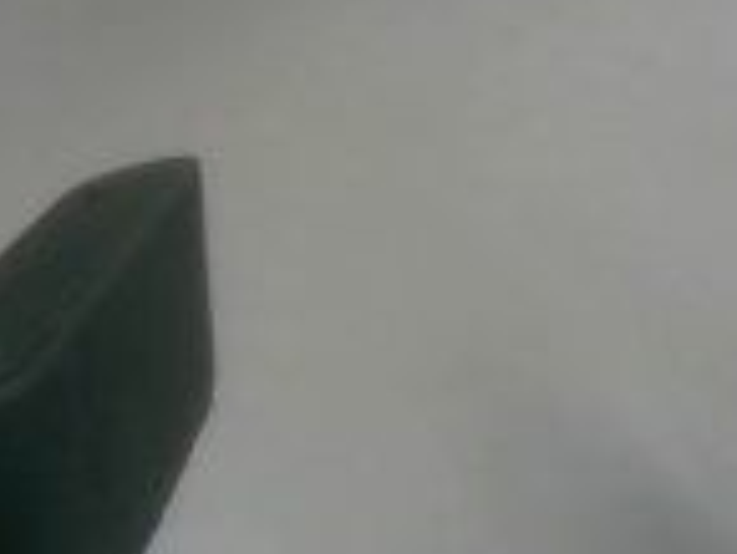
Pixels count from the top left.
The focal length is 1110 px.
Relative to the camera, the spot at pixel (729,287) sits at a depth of 167 millimetres.
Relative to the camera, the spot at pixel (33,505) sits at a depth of 71 millimetres.
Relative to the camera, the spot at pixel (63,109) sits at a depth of 219 millimetres.
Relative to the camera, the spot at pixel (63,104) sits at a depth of 219 millimetres.
